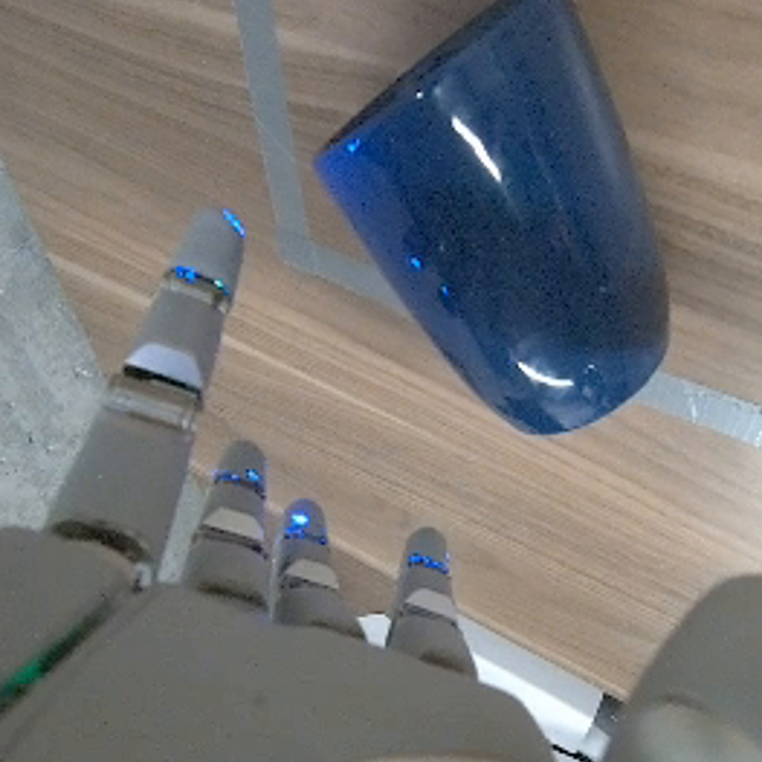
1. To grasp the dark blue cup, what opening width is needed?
7.6 cm
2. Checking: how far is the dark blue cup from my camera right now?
16.7 cm
